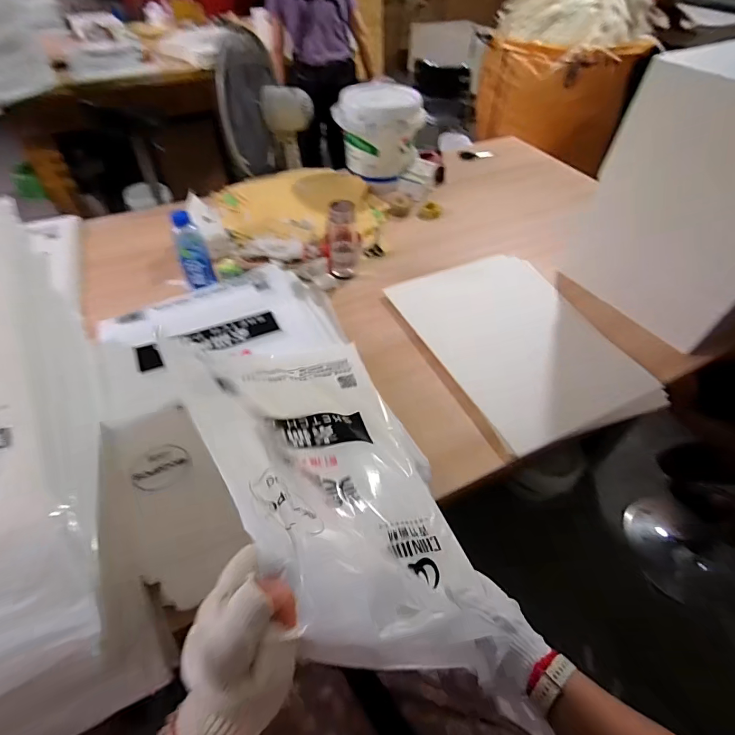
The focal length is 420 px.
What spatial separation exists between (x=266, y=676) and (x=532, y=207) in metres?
1.730

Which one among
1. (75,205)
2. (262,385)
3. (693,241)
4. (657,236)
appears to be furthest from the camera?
(75,205)

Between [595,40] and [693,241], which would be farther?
[595,40]

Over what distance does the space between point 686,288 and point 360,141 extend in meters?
0.971

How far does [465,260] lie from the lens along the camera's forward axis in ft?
3.499

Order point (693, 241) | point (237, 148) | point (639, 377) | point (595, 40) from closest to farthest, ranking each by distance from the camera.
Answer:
point (639, 377)
point (693, 241)
point (237, 148)
point (595, 40)

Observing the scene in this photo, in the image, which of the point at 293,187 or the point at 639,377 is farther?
the point at 293,187

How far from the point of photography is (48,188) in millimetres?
2247

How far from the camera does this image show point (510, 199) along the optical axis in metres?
1.662

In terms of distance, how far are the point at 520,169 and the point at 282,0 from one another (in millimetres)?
1448

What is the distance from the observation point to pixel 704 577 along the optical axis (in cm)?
123.9

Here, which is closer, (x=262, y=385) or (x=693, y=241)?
(x=262, y=385)

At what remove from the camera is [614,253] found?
50.49 inches

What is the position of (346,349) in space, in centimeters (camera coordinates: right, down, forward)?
(-4.3, -3.5, 84.0)

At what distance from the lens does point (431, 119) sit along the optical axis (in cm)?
236.7

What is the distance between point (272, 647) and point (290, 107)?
1.509 m

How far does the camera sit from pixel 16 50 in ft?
5.856

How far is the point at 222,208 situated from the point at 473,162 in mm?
997

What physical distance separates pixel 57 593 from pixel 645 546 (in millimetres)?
1630

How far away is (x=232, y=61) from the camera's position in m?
1.245

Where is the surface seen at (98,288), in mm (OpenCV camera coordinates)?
(-655, -192, 1025)

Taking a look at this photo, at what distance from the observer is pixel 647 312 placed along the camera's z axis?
3.869 feet

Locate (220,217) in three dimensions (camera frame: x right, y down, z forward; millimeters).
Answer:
(-422, -431, 1212)
